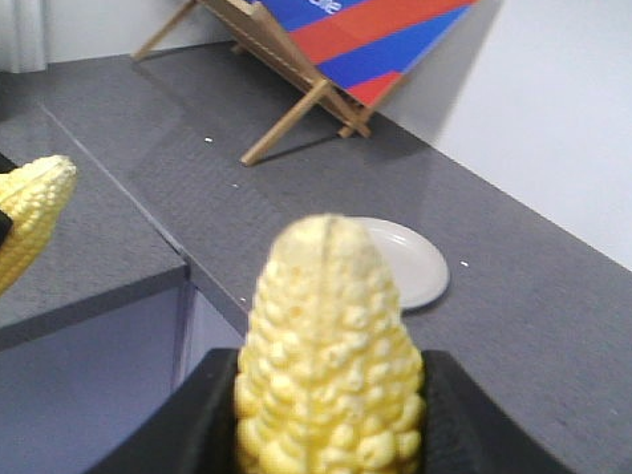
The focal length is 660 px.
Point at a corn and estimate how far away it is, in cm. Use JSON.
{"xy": [329, 377], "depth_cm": 10.1}
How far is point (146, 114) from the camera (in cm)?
118.3
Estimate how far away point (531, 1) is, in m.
1.036
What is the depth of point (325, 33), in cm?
111.5
